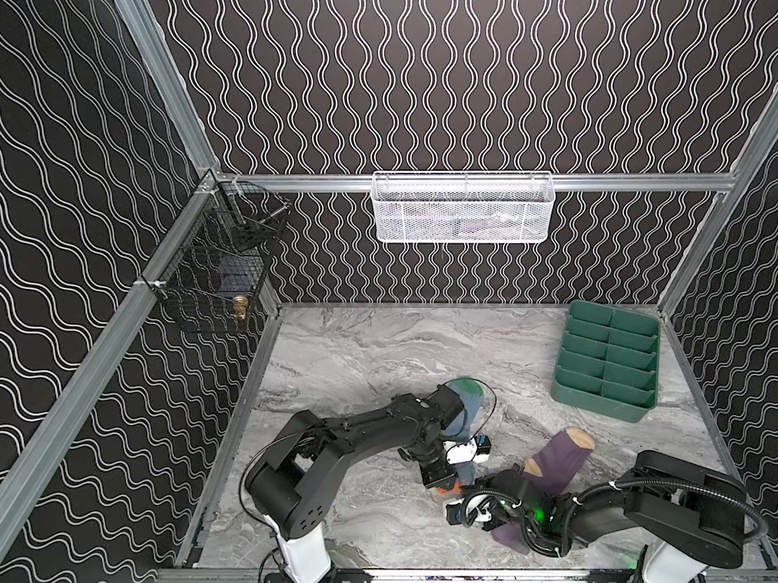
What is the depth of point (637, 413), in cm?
95.3
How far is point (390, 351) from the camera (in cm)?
113.0
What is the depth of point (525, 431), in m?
0.975
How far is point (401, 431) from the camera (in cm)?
61.9
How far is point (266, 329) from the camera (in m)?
1.236
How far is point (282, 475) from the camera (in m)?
0.496
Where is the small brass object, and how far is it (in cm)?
(241, 302), 82.9 cm
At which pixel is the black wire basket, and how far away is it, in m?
(215, 270), 0.936 m
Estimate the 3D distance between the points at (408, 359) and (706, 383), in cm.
78.9
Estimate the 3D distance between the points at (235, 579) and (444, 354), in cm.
67.4
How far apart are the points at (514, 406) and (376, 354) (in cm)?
39.4
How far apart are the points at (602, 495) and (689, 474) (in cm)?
11.6
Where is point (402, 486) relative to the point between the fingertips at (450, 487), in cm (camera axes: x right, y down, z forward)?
-10.4, 0.5, 1.7
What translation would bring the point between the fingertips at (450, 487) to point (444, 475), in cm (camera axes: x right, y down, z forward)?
-1.2, -5.4, -9.2
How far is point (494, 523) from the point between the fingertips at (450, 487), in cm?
12.1
